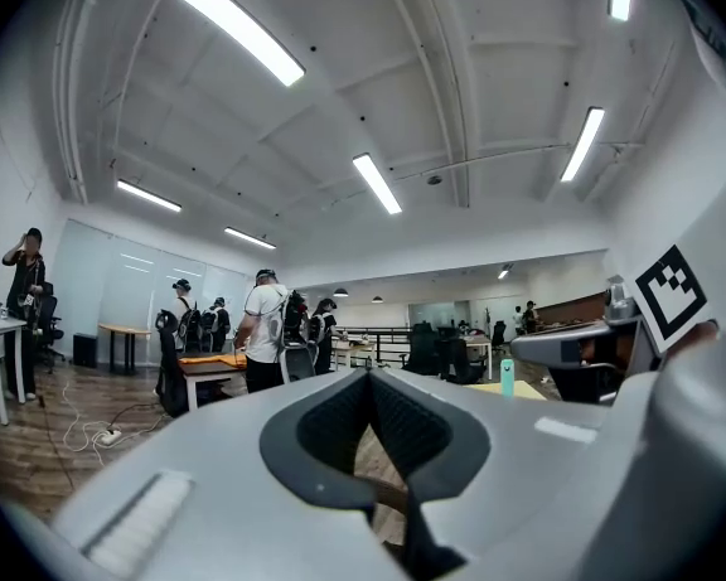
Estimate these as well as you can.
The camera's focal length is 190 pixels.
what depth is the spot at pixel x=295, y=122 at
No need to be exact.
The camera is separated from the spot at pixel x=295, y=122 by 203 cm.
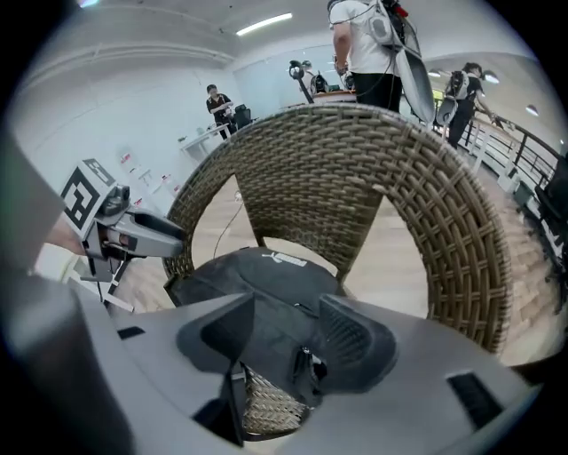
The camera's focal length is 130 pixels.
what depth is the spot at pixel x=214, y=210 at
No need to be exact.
The camera is separated from the spot at pixel x=214, y=210 by 141 cm.
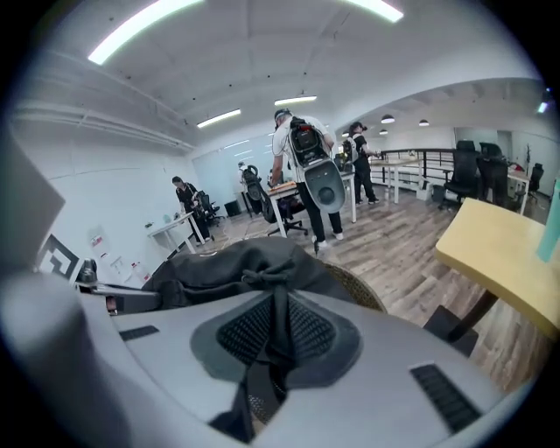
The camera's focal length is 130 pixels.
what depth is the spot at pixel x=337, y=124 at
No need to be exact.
The camera is separated from the spot at pixel x=337, y=124 by 410 cm.
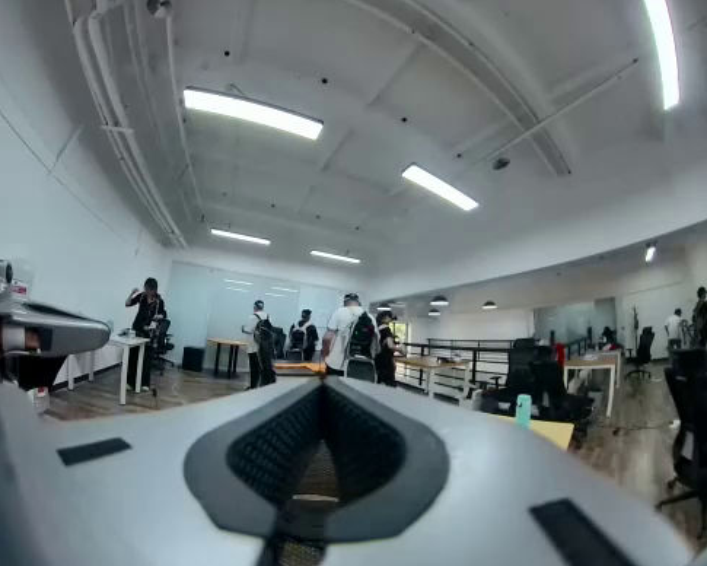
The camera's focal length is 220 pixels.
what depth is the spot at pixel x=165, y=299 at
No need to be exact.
The camera is separated from the spot at pixel x=165, y=299 by 402 cm.
